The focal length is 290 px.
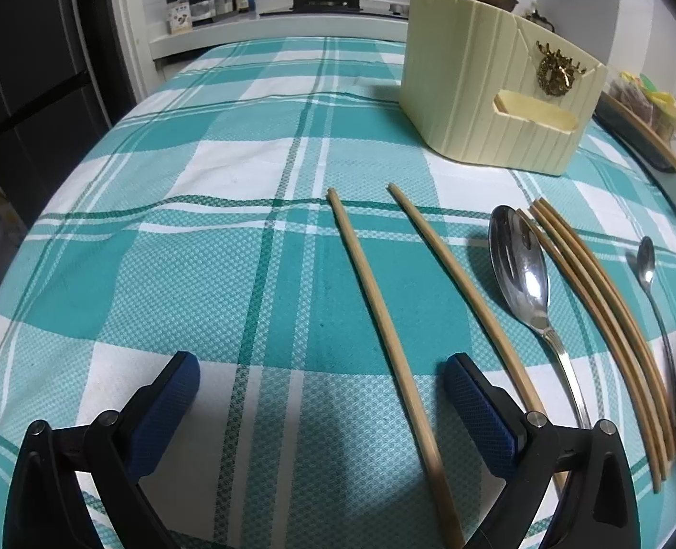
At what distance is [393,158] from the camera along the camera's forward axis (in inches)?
7.70

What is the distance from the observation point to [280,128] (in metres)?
0.215

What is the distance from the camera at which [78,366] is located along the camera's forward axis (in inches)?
3.79

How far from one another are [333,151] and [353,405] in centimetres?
16.5

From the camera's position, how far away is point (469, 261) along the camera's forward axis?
0.477 ft

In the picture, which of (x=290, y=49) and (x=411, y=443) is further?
(x=290, y=49)

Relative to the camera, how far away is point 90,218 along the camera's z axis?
0.153 metres

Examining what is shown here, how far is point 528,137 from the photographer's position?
0.177 metres

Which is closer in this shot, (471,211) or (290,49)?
(471,211)

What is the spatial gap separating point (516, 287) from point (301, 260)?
0.341ft

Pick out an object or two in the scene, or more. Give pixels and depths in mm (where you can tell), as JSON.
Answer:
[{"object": "cream utensil holder", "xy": [490, 99], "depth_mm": 153}, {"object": "broad spoon", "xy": [517, 271], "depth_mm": 122}, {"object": "long-handled spoon", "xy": [648, 261]}, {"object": "dark fridge", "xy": [22, 75]}]

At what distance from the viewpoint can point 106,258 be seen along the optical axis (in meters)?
0.133

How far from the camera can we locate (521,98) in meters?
0.150

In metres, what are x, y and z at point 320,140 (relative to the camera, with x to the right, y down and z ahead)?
(-0.012, -0.100, 0.204)

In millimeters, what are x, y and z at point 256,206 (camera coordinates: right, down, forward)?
(-46, -38, 160)

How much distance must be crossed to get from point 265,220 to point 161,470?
0.131 metres

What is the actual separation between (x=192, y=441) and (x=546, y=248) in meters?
0.212

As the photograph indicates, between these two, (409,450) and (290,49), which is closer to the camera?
(409,450)
